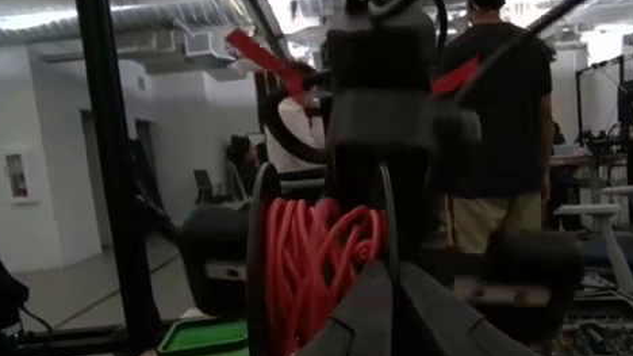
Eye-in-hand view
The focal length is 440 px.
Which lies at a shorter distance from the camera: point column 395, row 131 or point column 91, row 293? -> point column 395, row 131
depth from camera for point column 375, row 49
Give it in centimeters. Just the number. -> 22.3
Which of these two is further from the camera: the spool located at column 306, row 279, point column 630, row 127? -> point column 630, row 127
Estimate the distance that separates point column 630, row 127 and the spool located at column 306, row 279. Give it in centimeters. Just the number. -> 413.9
